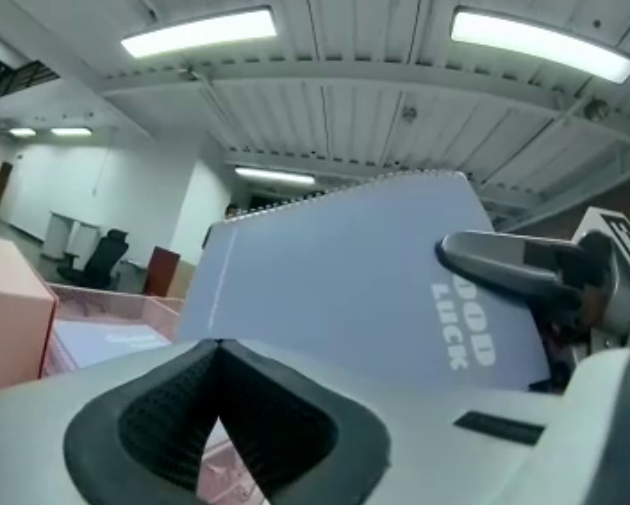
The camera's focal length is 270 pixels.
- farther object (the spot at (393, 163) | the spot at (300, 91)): The spot at (393, 163)
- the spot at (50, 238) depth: 9 ft
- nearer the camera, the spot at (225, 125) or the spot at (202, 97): The spot at (202, 97)
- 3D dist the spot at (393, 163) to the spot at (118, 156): 14 ft
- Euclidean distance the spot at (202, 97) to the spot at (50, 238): 10 ft
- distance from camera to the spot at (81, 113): 9 ft
